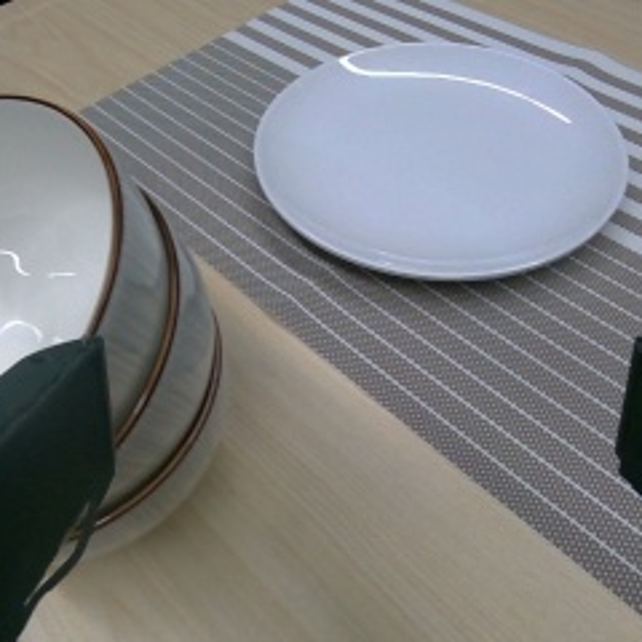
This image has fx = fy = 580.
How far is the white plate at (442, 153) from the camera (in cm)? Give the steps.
Physical size ≈ 19.7 cm
Opposite edges: (255, 161), (627, 161)
Apparent size = 627 − 255 = 372 px
Distance = focal length × physical size ÷ apparent size = 580 × 19.7 ÷ 372 = 30.7 cm
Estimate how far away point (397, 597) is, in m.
0.20
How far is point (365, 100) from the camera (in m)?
0.36
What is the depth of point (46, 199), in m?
0.17
